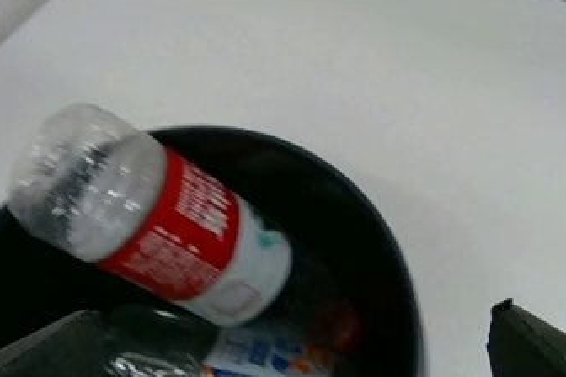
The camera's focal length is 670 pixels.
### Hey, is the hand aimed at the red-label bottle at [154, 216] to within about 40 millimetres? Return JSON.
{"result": false}

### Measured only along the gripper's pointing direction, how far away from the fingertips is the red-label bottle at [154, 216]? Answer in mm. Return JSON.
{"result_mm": 103}

